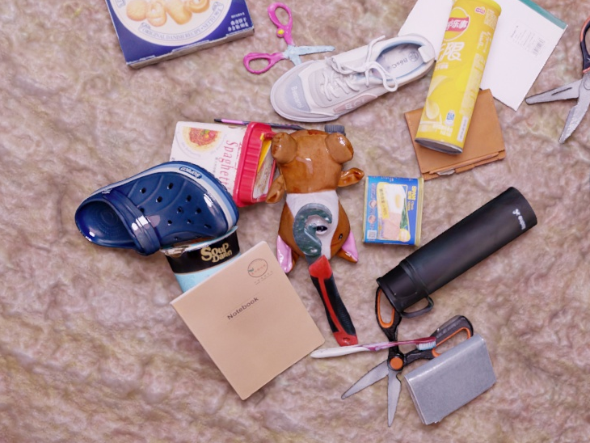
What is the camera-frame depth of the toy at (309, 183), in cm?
103.5
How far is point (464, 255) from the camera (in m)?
1.048
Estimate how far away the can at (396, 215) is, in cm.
107.5
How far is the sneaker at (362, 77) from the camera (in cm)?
102.6
